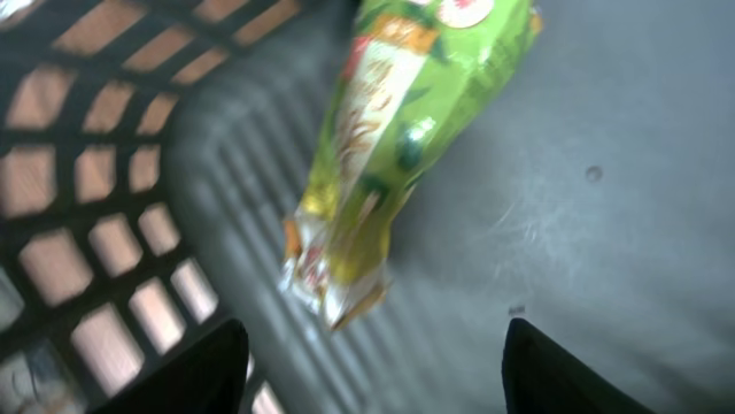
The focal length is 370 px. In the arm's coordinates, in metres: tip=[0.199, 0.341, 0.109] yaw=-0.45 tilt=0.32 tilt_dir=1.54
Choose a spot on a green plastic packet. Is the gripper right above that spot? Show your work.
Green plastic packet: pixel (379, 150)
Spot straight below the gripper: (391, 249)
Gap right in the picture ≈ 0.001 m
Gap up in the picture ≈ 0.048 m
Picture right, in the arm's axes = (cos(yaw), sin(yaw)) = (cos(-0.45), sin(-0.45)) = (0.900, -0.435)
Picture up, in the arm's axes = (-sin(yaw), cos(yaw)) = (0.435, 0.900)
Move = gap right * picture right + gap up * picture up = 0.001 * (0.900, -0.435) + 0.048 * (0.435, 0.900) = (0.022, 0.043) m
Target = tip + move = (0.199, 0.341) + (0.022, 0.043) = (0.221, 0.384) m
Distance to move = sqrt(0.022^2 + 0.043^2) = 0.048 m
Lined up (within 0.02 m)? 0.048 >= 0.02, so no
